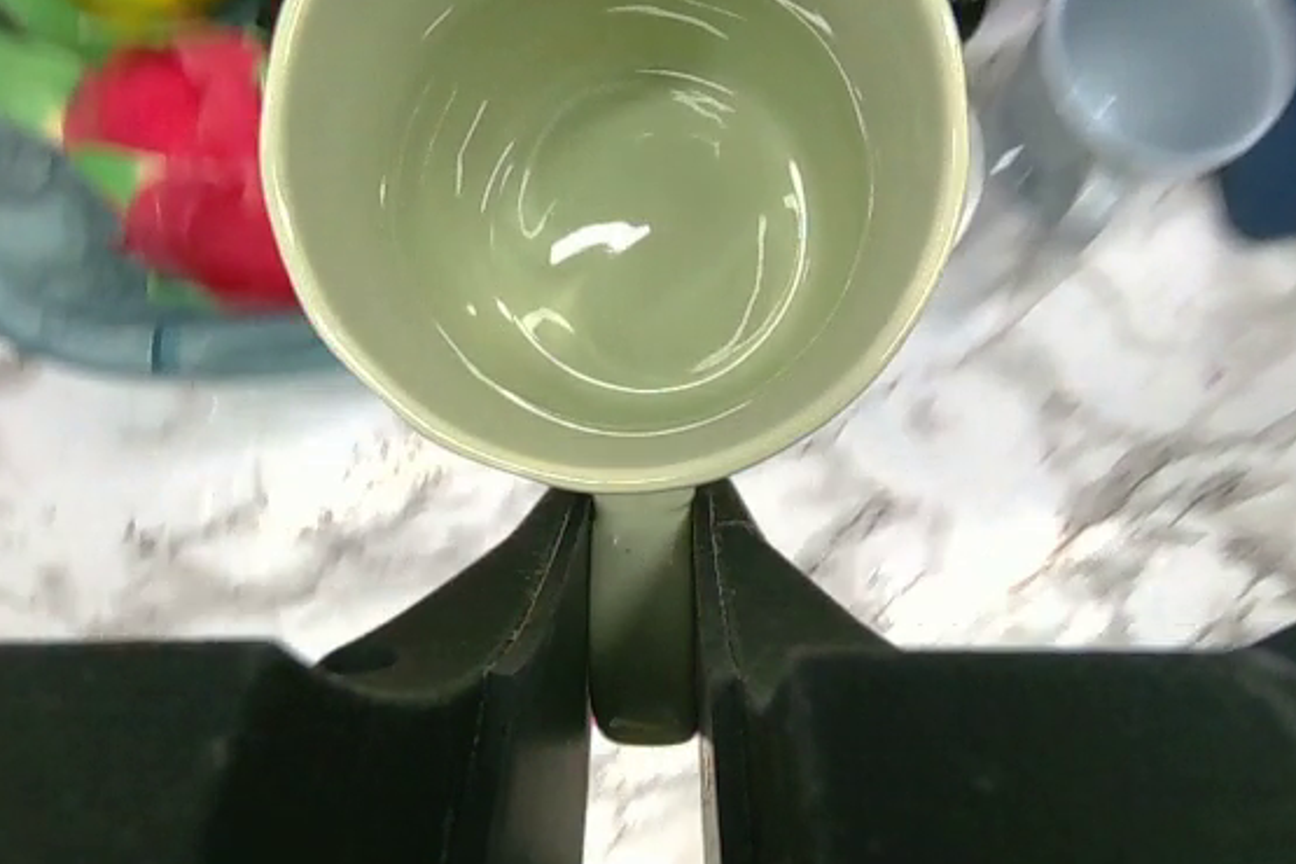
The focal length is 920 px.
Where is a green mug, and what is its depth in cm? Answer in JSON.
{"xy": [617, 110], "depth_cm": 16.4}
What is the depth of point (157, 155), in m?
0.284
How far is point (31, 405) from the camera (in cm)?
36.6
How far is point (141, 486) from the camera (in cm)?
36.5
